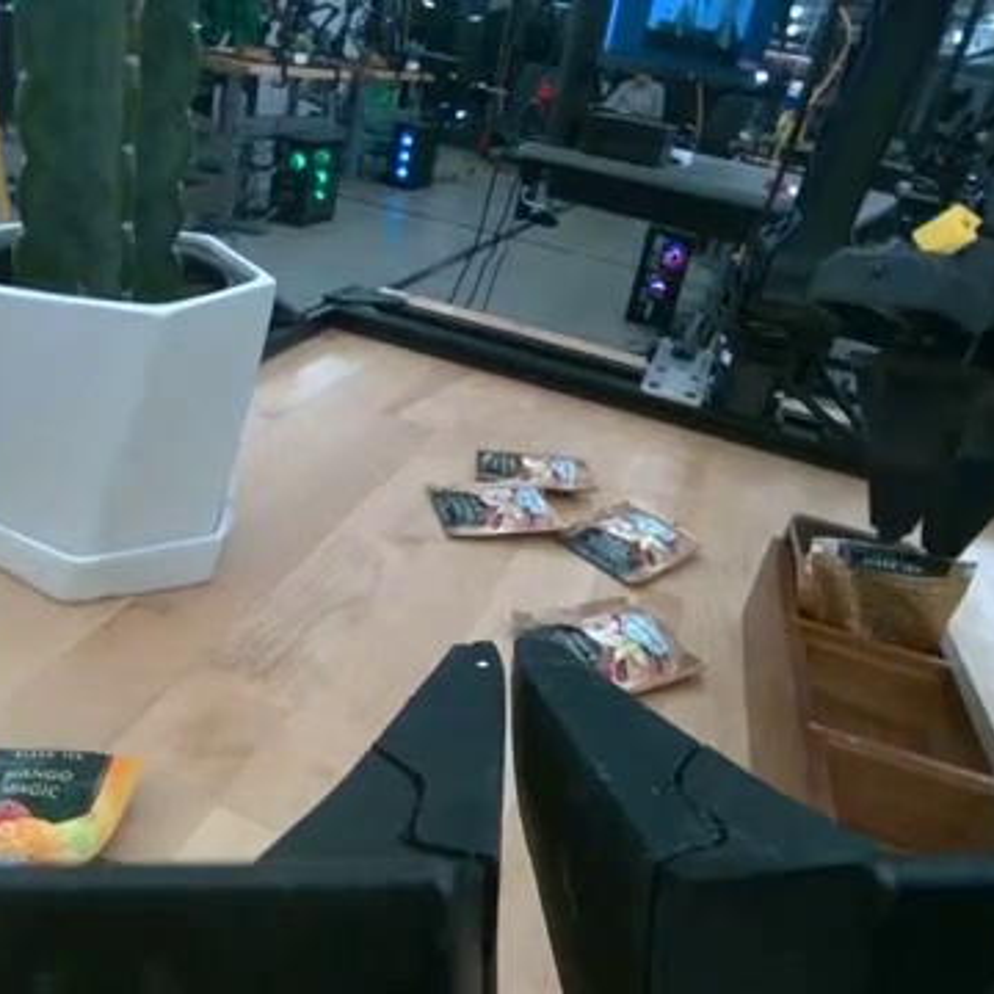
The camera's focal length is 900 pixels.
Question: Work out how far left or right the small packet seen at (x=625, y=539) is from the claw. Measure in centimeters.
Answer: 11.2 right

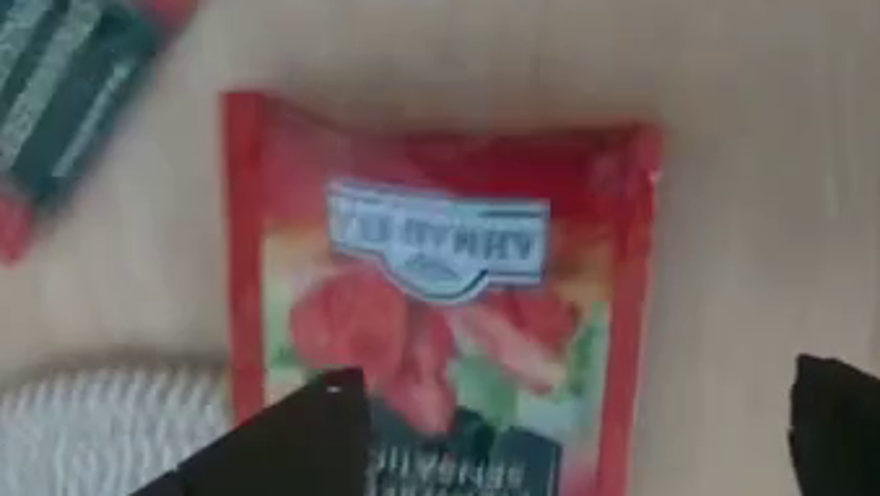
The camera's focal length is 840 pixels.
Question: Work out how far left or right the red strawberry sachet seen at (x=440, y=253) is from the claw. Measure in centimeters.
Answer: 1.9 left

